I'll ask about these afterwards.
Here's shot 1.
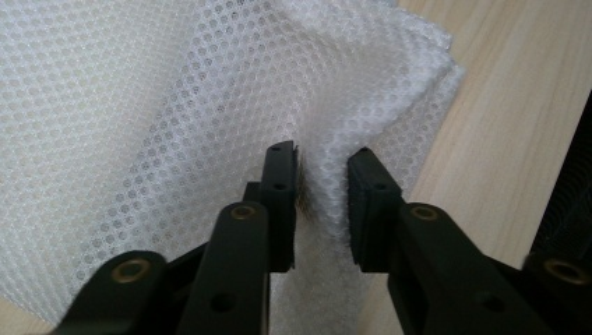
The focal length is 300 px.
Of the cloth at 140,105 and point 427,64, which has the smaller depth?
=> point 427,64
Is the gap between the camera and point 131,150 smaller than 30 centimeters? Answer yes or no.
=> yes
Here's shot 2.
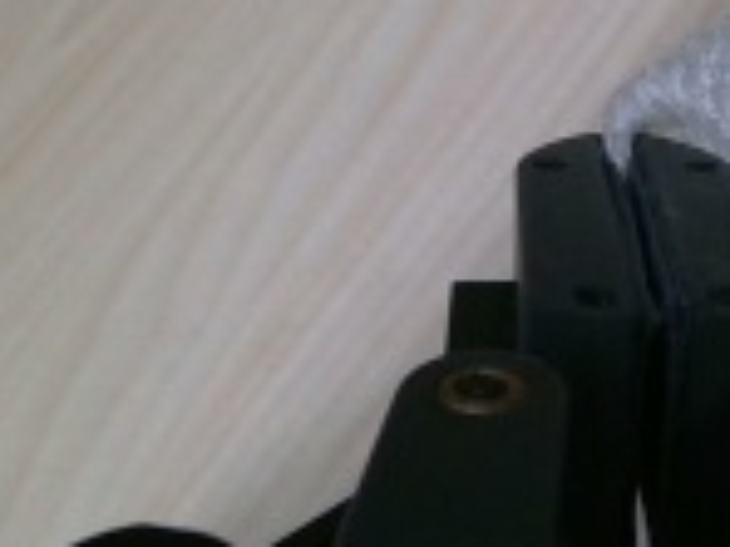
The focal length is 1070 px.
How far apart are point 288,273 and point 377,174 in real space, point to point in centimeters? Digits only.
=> 3.2
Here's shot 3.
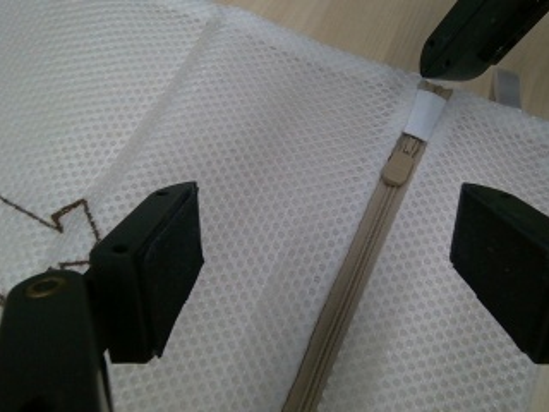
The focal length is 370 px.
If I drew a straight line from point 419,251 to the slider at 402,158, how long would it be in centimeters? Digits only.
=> 4.4
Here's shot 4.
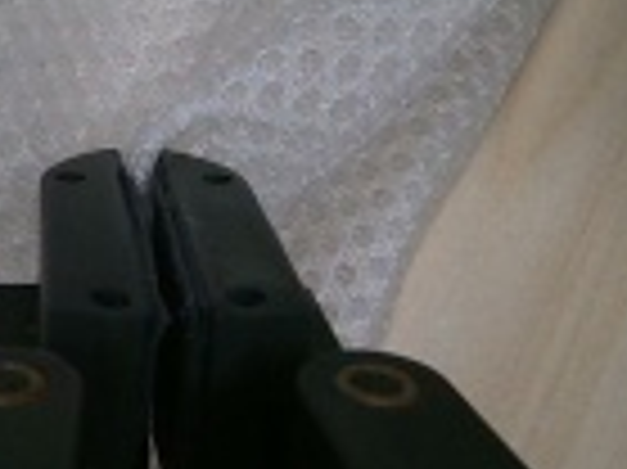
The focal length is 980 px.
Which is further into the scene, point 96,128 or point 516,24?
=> point 516,24
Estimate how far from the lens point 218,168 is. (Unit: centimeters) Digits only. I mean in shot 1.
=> 11.4
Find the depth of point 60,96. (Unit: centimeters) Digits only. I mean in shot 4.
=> 10.5
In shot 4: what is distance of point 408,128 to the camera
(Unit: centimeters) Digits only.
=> 11.9
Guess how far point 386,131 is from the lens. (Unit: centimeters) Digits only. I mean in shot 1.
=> 11.2
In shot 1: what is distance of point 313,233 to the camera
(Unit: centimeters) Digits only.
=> 10.1
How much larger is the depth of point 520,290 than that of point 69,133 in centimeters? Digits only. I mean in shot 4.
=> 3.1
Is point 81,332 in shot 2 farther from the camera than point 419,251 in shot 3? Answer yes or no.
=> yes
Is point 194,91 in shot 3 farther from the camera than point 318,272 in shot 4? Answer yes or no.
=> yes
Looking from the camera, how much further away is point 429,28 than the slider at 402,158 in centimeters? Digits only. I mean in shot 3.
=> 2.7
